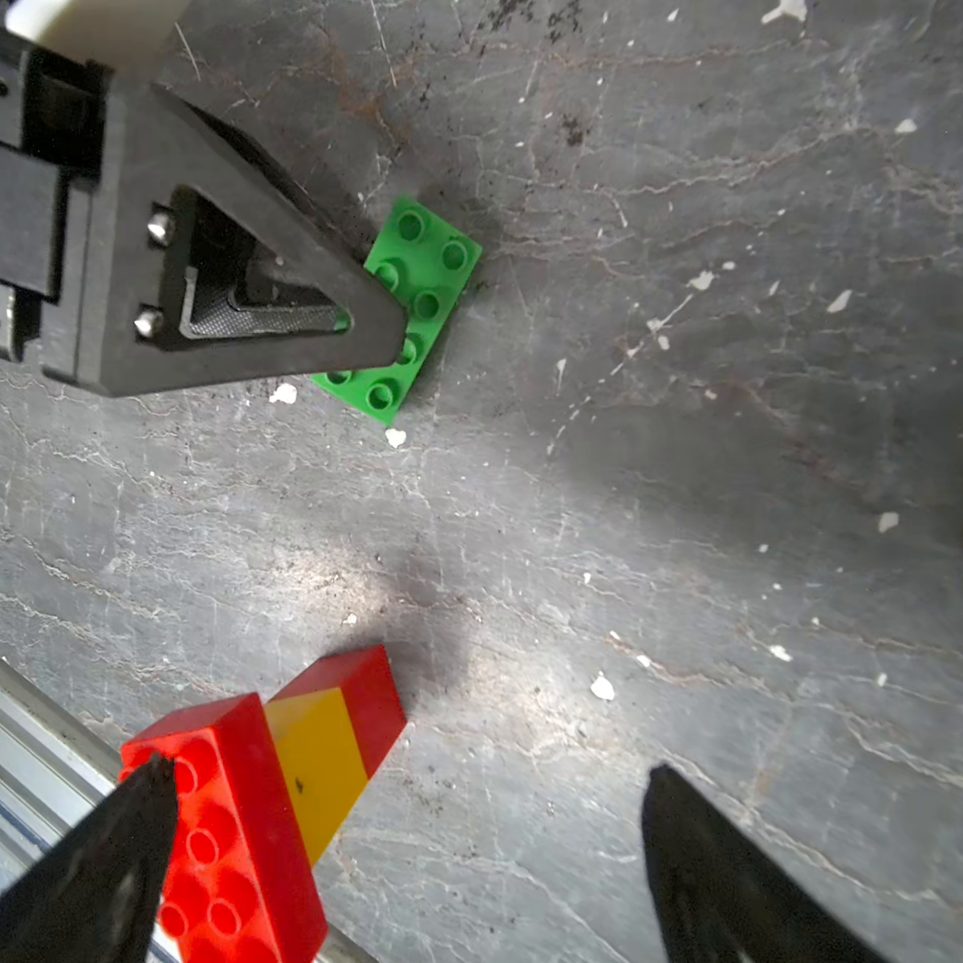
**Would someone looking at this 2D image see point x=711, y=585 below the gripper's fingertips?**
No.

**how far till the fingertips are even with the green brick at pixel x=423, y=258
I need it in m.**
0.128m.

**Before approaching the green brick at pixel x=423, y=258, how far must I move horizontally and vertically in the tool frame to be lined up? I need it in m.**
0.001m right and 0.070m up.

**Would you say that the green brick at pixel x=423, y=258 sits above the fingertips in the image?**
Yes.

